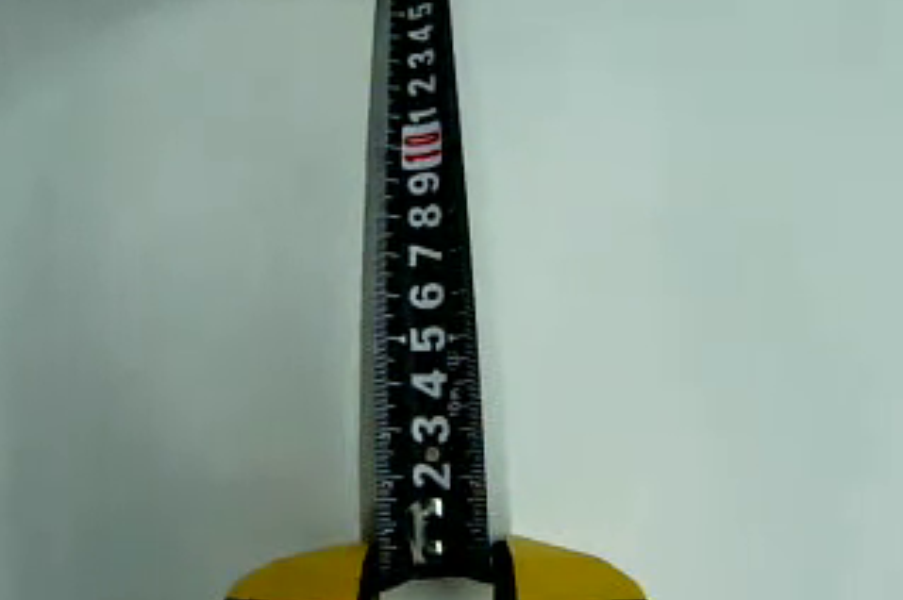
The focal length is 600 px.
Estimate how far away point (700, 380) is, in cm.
14.1
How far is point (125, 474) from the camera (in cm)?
12.8
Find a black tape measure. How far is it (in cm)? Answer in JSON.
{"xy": [426, 355], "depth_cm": 12.2}
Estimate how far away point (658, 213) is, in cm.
15.7
